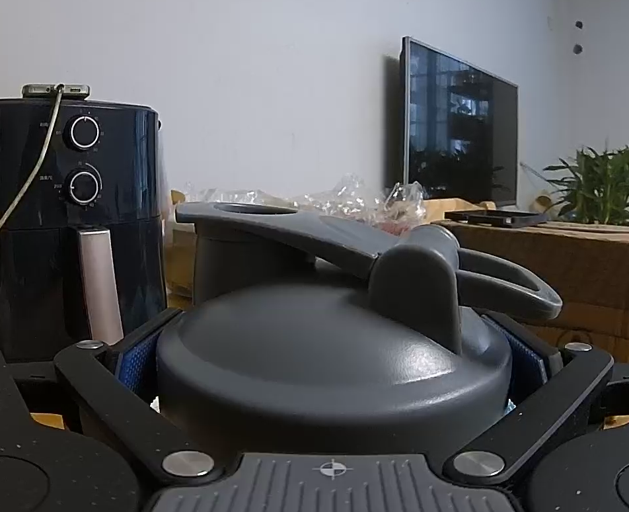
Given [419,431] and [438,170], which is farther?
[438,170]

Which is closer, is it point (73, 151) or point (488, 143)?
point (73, 151)

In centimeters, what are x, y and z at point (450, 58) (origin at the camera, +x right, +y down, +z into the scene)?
(51.3, -73.4, 169.8)

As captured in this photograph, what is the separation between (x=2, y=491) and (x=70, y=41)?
3.332 ft

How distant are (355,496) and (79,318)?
1.568 feet

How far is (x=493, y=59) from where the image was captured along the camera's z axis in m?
2.093

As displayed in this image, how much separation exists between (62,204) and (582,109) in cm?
324.9

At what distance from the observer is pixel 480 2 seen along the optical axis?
195.8 centimetres

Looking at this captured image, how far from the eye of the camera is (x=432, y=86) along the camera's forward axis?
5.369 feet

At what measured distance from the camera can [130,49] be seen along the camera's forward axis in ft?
3.085

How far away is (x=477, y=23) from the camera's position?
6.393ft

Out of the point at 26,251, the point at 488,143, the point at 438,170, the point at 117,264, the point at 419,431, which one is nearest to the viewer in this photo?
the point at 419,431

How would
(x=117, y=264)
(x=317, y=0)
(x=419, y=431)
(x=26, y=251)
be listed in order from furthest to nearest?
1. (x=317, y=0)
2. (x=117, y=264)
3. (x=26, y=251)
4. (x=419, y=431)

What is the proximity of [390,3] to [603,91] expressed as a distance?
2046mm

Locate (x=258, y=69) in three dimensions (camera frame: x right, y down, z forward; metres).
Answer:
(-0.148, -0.476, 1.198)

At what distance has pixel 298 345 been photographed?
94 mm

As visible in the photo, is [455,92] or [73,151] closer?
[73,151]

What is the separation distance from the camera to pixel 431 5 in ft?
5.532

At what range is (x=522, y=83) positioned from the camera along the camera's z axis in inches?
92.26

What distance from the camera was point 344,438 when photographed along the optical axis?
0.086 m

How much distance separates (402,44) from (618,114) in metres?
2.087

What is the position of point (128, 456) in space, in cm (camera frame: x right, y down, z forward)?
(-2.9, 3.1, 6.8)

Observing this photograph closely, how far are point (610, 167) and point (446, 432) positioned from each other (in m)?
1.930
